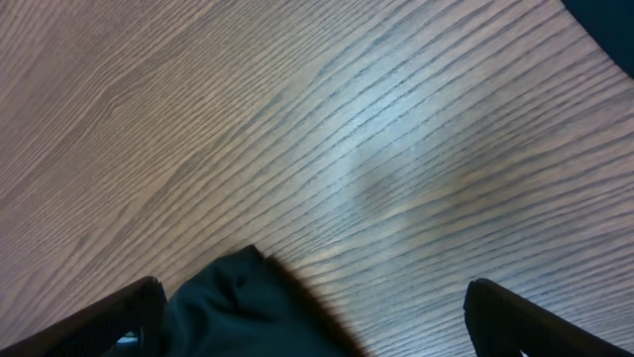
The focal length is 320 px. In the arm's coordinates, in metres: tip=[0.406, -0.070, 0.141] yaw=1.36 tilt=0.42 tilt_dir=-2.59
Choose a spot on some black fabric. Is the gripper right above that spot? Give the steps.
Black fabric: pixel (604, 16)
Spot straight below the gripper: (374, 199)
Offset right in the image ≈ 0.127 m
Offset up in the image ≈ 0.114 m
Image right, in the arm's axes = (cos(yaw), sin(yaw)) = (cos(1.36), sin(1.36)) = (0.209, 0.978)
Image up, in the arm's axes = (-sin(yaw), cos(yaw)) = (-0.978, 0.209)
Move = offset right × image right + offset up × image up = 0.127 × (0.209, 0.978) + 0.114 × (-0.978, 0.209) = (-0.085, 0.148) m
Target = tip + move = (0.406, -0.070) + (-0.085, 0.148) = (0.321, 0.078) m
Length of the move = √((-0.085)² + 0.148²) = 0.171 m
Lined up (within 0.02 m)? 0.171 ≥ 0.02, so no
